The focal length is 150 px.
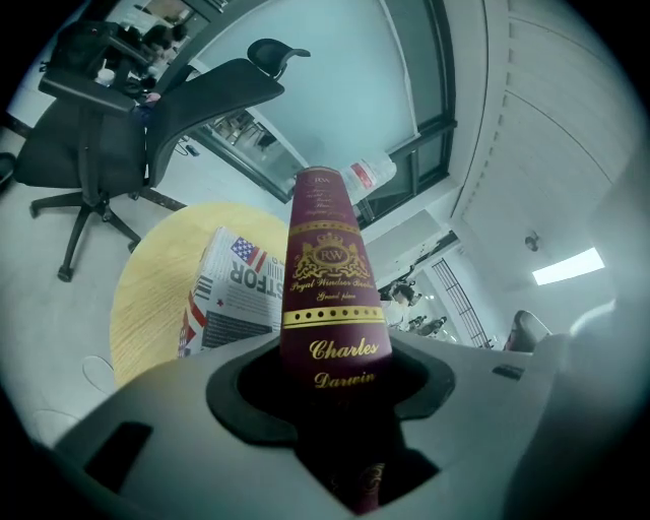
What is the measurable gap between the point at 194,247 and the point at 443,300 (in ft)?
32.645

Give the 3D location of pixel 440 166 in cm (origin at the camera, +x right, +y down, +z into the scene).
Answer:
(175.6, -140.6, 183.9)

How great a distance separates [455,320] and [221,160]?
1063.4 centimetres

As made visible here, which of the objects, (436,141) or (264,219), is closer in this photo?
(264,219)

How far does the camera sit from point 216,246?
0.559 ft

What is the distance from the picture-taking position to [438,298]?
287.74 inches

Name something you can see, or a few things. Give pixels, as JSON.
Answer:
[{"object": "black office chair", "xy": [193, 106]}, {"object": "round wooden table", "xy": [152, 296]}, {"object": "maroon book", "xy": [330, 276]}]

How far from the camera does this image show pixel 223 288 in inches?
5.94

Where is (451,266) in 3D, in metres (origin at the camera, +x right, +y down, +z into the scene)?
(6.782, 0.481, 6.982)

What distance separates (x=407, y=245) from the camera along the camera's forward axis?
1.936 metres

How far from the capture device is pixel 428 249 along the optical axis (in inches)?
87.23

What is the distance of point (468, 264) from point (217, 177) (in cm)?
1015.1

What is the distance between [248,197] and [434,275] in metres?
9.463

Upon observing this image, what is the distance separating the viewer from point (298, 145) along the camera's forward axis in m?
1.070

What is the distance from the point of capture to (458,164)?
60.40 inches

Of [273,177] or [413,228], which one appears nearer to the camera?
[273,177]

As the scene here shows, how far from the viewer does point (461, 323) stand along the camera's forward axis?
647.8 centimetres
